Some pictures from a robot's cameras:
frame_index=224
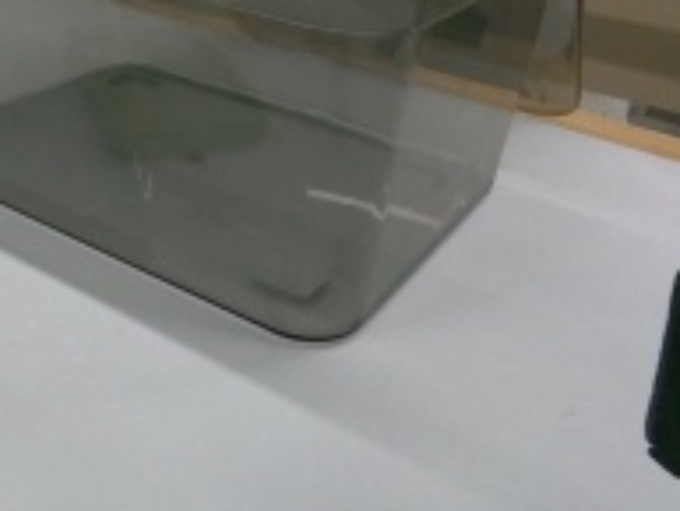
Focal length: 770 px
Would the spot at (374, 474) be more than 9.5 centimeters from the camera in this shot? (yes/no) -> Yes.
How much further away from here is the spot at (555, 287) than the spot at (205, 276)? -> About 4.5 centimeters.
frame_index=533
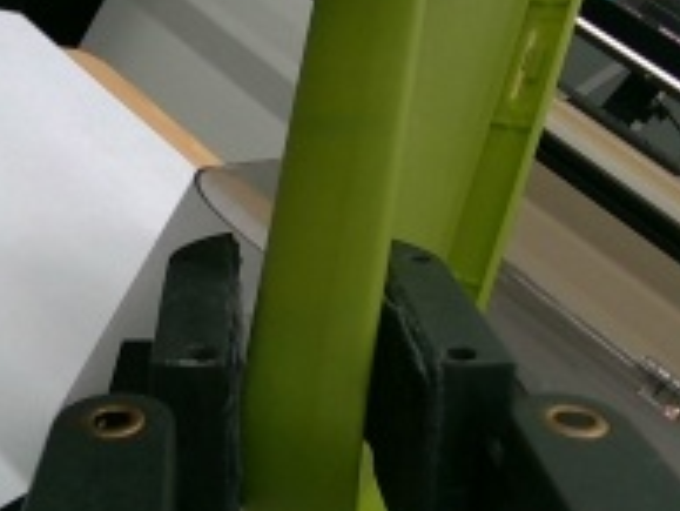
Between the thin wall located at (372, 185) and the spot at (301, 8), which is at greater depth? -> The spot at (301, 8).
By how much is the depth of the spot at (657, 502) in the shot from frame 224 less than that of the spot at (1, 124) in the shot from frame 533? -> 18.0 centimeters.
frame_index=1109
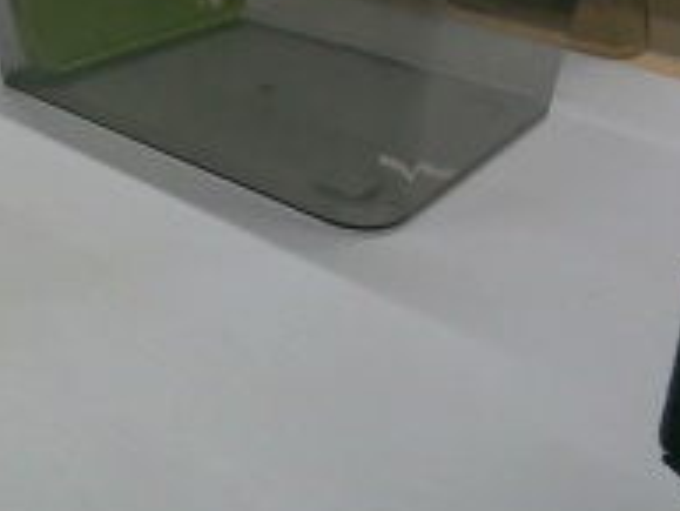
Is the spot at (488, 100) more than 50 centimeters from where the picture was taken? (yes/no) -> No.
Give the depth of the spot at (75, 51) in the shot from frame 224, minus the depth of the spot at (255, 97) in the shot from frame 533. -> -135.0 centimeters.
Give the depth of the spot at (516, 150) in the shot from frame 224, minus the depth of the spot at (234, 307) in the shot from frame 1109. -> 16.3 centimeters.
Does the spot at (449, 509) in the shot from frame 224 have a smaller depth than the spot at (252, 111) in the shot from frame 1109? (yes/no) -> Yes.
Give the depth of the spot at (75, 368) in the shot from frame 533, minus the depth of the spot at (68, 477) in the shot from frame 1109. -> 10.0 centimeters.
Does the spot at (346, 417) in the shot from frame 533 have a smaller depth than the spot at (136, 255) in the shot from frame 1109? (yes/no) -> Yes.
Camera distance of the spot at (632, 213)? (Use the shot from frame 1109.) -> About 29.8 centimeters.
